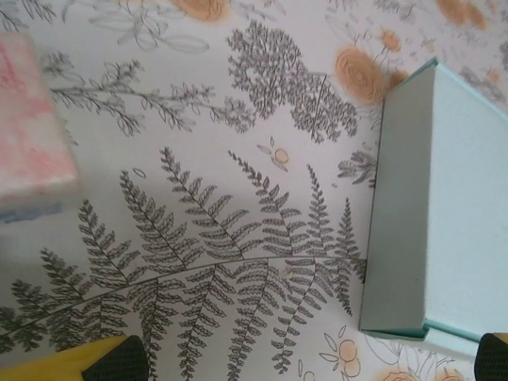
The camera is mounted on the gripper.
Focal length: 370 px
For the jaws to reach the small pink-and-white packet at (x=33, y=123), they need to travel 79 millimeters left, 51 millimeters up and 36 millimeters forward.
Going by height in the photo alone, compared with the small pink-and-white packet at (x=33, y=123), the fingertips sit lower.
